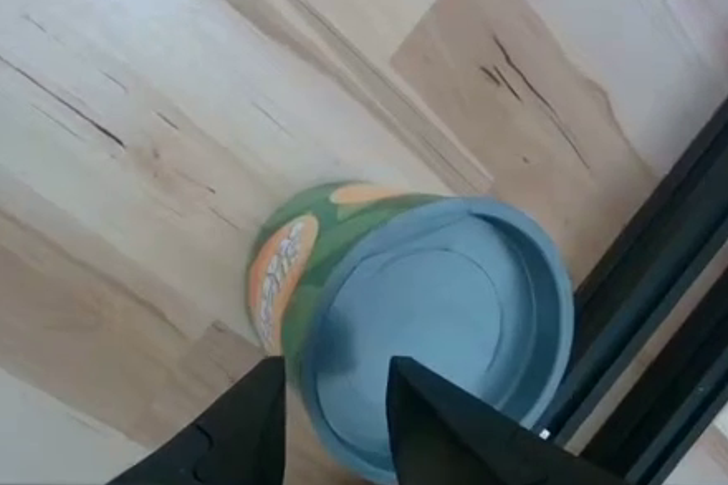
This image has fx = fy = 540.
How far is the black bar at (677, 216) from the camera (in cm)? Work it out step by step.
Physical size: about 3.1 cm
Edges: (651, 195), (718, 249)
Apparent size = sqrt((718 - 651)^2 + (249 - 195)^2) = 86 px
Distance from the camera = focal length * physical size / apparent size = 540 * 3.1 / 86 = 19.5 cm
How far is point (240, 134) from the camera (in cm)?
15.0
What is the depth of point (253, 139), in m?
0.15
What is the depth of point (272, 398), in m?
0.09
